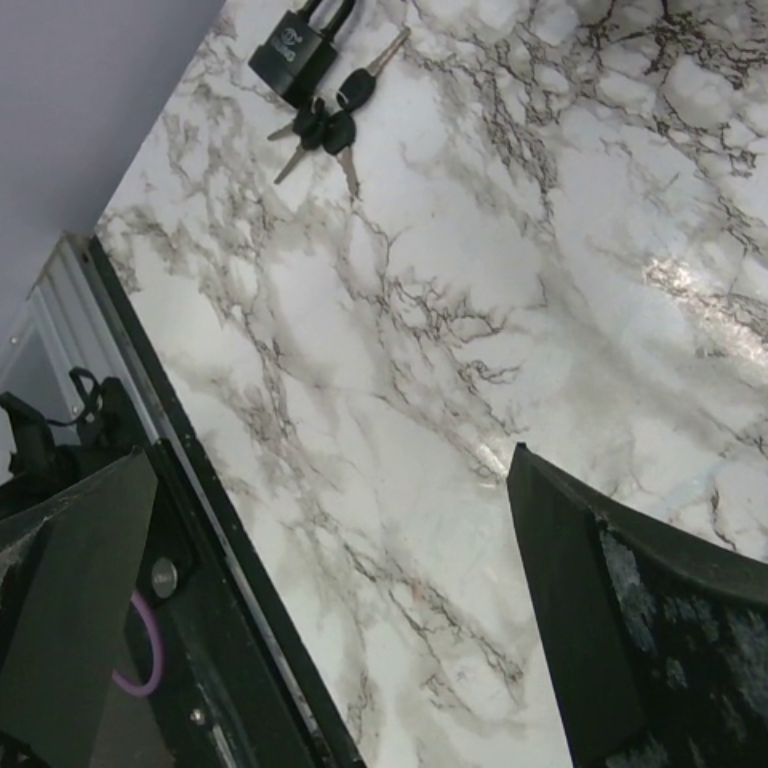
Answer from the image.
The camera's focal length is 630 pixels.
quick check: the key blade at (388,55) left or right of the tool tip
I'd say right.
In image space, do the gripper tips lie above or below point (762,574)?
In the picture, the gripper tips are above point (762,574).
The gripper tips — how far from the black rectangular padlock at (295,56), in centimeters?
37.2 centimeters away.
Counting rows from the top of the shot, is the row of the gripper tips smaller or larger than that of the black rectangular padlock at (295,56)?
The row number is larger for the gripper tips.
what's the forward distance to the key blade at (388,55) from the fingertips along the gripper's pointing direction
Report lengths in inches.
Roughly 13.6 inches.
